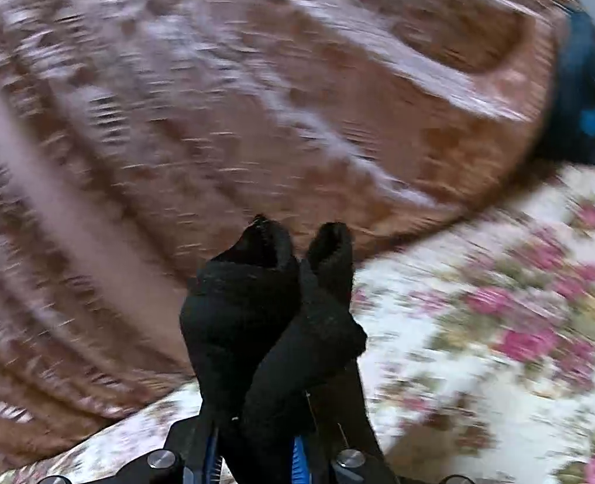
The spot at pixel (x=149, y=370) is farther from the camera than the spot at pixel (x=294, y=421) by 18.1 in.
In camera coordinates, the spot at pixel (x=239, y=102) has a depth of 19.2 in.
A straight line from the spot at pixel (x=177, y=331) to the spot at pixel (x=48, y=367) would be 10.8 in long.
